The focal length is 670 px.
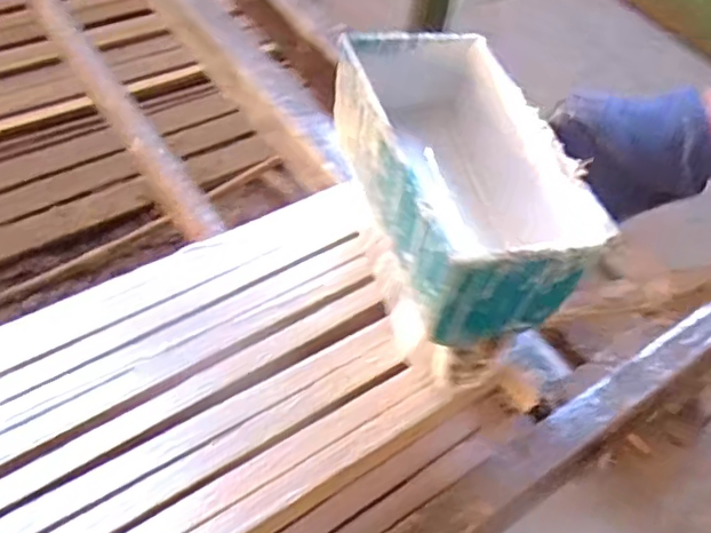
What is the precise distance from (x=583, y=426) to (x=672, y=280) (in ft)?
3.284

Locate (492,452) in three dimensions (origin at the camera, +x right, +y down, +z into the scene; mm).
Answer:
(97, 132, 475)

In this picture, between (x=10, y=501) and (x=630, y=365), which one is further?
(x=630, y=365)

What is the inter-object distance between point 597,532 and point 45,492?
1.183 metres

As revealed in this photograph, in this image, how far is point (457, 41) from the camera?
0.441 metres

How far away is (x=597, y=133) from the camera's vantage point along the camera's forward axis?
39.8cm

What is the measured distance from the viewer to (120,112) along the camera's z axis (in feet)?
2.329

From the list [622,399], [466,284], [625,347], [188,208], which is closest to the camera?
[466,284]

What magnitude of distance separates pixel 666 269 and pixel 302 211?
107.0 centimetres

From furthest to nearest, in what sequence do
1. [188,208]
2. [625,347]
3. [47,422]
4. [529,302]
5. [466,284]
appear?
1. [625,347]
2. [188,208]
3. [47,422]
4. [529,302]
5. [466,284]

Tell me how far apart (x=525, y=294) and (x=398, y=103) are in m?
0.180

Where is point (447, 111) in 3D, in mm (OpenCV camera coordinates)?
(64, -107, 462)

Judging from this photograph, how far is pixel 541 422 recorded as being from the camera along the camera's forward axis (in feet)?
1.632

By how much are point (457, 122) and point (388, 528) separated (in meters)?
0.278

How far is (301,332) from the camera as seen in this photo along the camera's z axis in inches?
18.25

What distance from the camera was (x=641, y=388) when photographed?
51.8 cm

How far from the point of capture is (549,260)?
334mm

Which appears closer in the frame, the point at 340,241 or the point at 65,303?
the point at 65,303

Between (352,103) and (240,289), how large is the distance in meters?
0.162

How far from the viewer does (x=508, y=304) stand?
36.1cm

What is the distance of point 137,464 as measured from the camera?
15.70 inches

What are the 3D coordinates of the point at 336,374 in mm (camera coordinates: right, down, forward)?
(-13, 72, 444)
